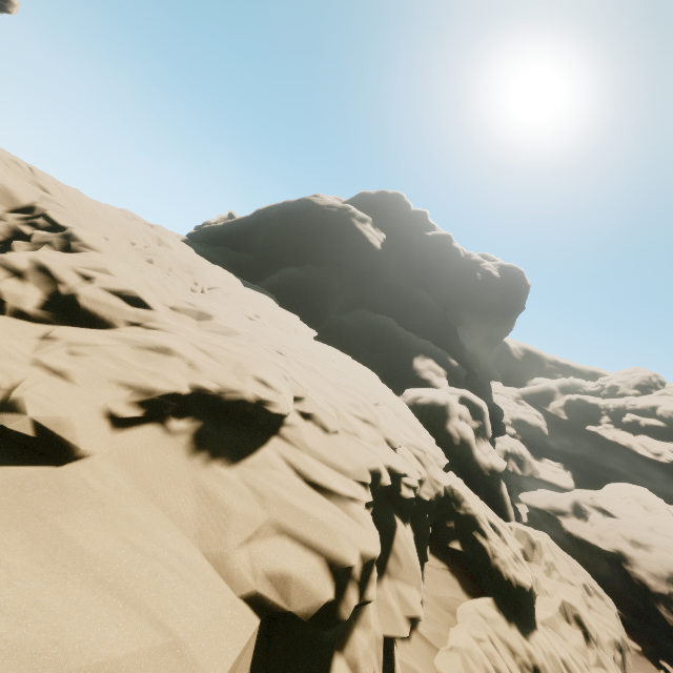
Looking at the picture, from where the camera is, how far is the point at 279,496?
6.78 m

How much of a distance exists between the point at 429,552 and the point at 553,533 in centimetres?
2538

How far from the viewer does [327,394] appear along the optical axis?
439 inches

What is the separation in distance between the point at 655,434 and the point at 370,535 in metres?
59.6

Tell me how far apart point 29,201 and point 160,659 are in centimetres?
1385

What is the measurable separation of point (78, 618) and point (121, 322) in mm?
6914

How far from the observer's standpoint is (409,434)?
1524cm

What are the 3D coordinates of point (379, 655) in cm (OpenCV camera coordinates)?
(97, 726, 765)

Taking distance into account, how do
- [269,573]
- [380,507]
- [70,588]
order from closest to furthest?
[70,588]
[269,573]
[380,507]

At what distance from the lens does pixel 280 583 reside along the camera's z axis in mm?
5562

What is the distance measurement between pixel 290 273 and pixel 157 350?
29538 mm

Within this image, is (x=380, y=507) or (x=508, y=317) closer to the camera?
(x=380, y=507)

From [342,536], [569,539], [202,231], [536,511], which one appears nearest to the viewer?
[342,536]

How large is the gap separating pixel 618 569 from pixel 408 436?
24.3 meters

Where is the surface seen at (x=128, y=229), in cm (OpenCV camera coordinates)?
(-1022, -525, 1656)

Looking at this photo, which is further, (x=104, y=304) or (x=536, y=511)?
(x=536, y=511)

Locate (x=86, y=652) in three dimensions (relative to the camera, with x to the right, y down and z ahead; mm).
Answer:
(-2690, 3404, 3625)

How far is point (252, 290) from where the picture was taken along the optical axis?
25.5m

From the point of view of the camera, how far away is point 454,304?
48.0 m

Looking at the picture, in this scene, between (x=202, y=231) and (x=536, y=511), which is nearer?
(x=536, y=511)

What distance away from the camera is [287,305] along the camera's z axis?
3544 centimetres

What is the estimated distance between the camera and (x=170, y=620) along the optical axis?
4289 millimetres

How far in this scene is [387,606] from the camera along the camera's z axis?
852 cm
